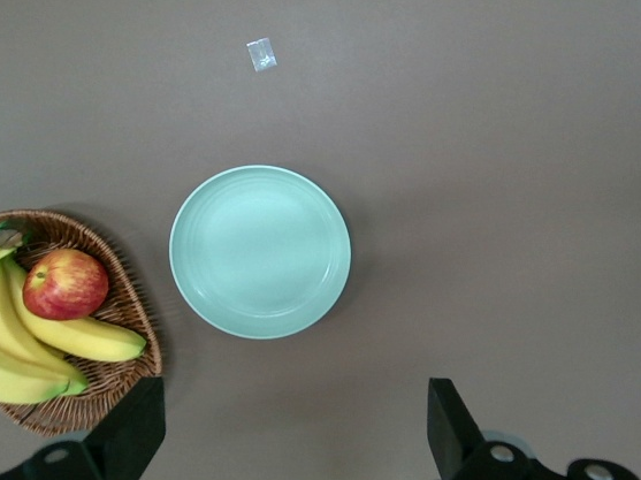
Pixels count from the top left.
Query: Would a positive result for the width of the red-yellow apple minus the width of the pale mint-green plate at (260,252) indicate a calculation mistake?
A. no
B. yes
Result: B.
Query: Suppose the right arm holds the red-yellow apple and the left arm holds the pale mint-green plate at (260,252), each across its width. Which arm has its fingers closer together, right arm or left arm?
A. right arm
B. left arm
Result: A.
